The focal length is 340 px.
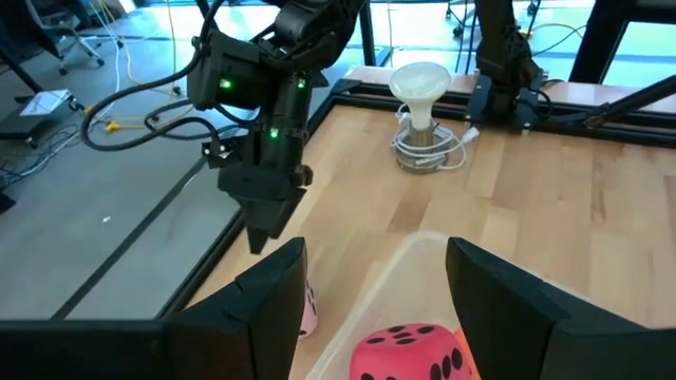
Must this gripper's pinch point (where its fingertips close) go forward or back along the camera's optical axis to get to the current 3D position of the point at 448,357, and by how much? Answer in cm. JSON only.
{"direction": "forward", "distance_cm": 21.1}

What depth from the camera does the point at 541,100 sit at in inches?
27.41

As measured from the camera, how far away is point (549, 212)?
0.542 metres

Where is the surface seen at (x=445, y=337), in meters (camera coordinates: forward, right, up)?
(0.329, 0.101, -0.137)

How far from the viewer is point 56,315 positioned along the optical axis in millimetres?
1490

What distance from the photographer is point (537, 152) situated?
2.071ft

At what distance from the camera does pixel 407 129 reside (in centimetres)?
65.6

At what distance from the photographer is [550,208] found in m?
0.546

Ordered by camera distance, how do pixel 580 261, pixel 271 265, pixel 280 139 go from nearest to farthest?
pixel 271 265, pixel 280 139, pixel 580 261

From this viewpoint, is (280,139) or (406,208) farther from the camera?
(406,208)

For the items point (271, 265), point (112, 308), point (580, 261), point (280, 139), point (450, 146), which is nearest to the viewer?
point (271, 265)

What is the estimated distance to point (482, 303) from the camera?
83 mm

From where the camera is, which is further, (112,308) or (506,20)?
(112,308)

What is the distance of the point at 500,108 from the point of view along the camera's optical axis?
2.212ft

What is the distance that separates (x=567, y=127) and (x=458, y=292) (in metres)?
0.698

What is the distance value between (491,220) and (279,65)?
0.406 meters

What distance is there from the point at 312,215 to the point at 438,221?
213 mm

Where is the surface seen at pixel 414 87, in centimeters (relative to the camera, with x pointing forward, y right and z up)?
(55.8, 12.1, 17.6)

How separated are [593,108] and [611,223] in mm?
280

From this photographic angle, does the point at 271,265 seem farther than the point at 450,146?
No

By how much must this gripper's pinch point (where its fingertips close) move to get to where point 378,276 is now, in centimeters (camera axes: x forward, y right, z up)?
(39.2, 4.6, -10.0)

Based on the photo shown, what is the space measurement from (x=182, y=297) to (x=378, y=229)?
12.38 inches

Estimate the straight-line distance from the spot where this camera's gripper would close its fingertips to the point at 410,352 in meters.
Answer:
0.248

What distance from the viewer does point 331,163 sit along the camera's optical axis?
67.6 cm

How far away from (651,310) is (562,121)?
0.365m

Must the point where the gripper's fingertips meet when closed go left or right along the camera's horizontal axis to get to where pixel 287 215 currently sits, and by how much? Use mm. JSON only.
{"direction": "left", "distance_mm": 65}

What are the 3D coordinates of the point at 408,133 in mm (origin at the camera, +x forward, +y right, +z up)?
(650, 128, 117)
